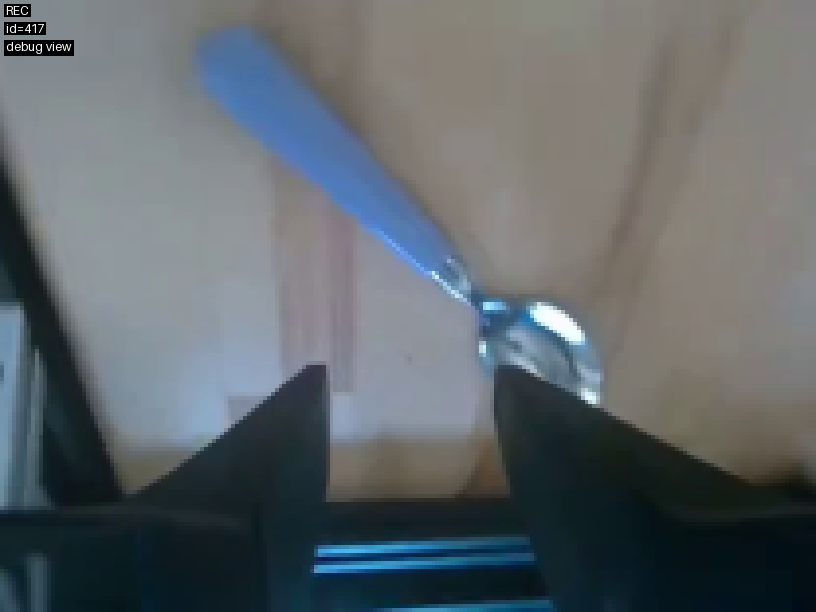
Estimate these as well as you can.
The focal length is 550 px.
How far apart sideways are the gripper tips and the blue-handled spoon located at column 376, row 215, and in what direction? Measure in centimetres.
The lateral offset of the blue-handled spoon located at column 376, row 215 from the gripper fingertips is 0.6 centimeters to the left.
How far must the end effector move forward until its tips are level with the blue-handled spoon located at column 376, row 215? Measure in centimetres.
The approach depth from the fingertips to the blue-handled spoon located at column 376, row 215 is about 6.0 centimeters.
